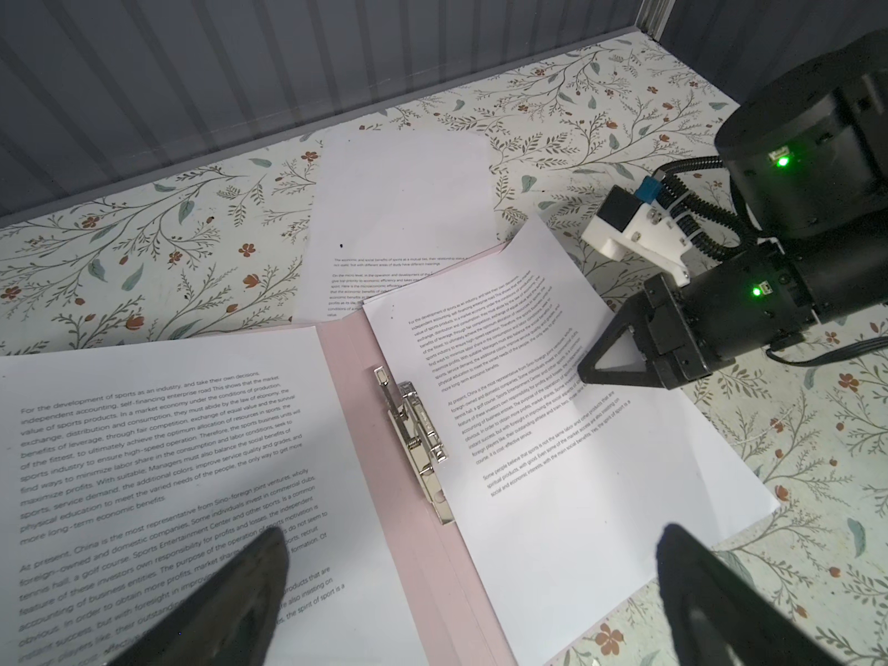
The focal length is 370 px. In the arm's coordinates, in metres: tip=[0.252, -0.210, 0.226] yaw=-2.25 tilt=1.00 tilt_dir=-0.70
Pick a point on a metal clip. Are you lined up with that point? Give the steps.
Metal clip: at (417, 439)
Spot straight below the gripper: (458, 563)
Gap right in the image ≈ -0.035 m
Gap up in the image ≈ 0.083 m
Image right, in the arm's axes = (cos(yaw), sin(yaw)) = (cos(-2.25), sin(-2.25)) = (-0.628, -0.778)
Image up, in the arm's axes = (-sin(yaw), cos(yaw)) = (0.778, -0.628)
Move = gap right · image right + gap up · image up = -0.035 · (-0.628, -0.778) + 0.083 · (0.778, -0.628) = (0.087, -0.025) m
Goal = tip + move = (0.252, -0.210) + (0.087, -0.025) = (0.339, -0.235) m
Length of the move = √(0.087² + (-0.025)²) = 0.091 m
Lined up (within 0.02 m)? 0.091 ≥ 0.02, so no
